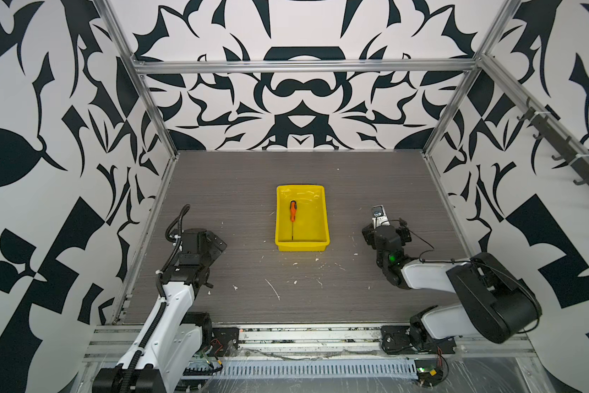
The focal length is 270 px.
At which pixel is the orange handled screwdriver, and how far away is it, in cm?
(293, 206), 101.8 cm
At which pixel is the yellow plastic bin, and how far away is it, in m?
(301, 222), 0.996 m
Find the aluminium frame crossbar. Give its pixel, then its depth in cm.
(137, 66), 93.1 cm
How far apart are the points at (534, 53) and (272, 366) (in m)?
1.109
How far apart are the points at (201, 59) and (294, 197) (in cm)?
60.5
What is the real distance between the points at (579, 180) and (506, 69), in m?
0.425
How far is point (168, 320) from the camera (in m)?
0.497
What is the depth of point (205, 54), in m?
0.941
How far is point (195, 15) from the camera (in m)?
0.838
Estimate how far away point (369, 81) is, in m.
1.020
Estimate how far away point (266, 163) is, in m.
1.275
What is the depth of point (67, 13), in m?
0.687
